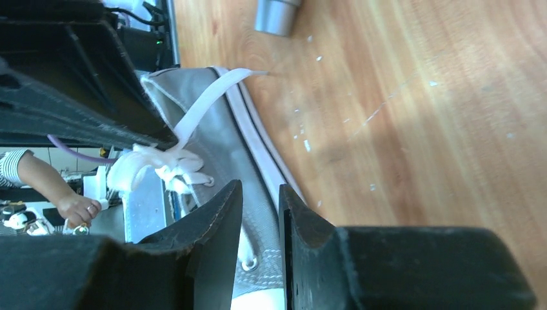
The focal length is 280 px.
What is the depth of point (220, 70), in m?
0.248
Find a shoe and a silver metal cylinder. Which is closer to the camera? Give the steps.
Shoe: at (222, 152), depth ≈ 20.6 cm
Silver metal cylinder: at (282, 17), depth ≈ 18.0 cm
Comparison: 18.0 < 20.6
Answer: silver metal cylinder
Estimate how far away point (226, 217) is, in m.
0.105
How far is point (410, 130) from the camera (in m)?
0.128
